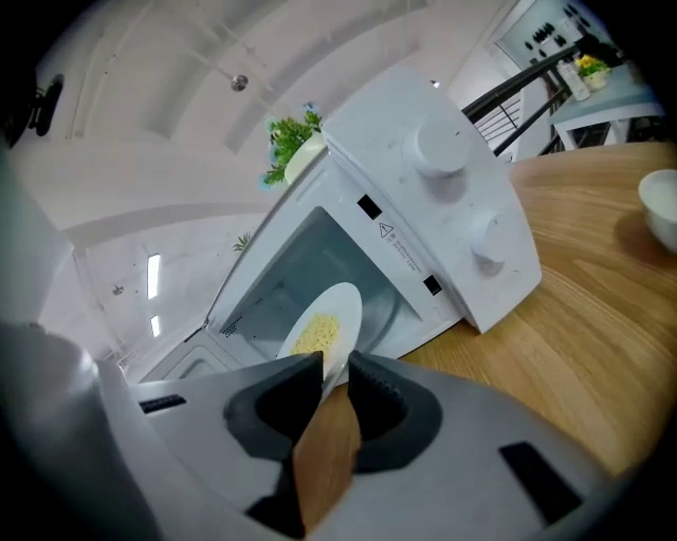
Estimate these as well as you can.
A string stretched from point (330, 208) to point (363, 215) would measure 32 mm.
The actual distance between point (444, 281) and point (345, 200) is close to 122 mm.
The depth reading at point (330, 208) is 144 mm.
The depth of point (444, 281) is 135 mm.
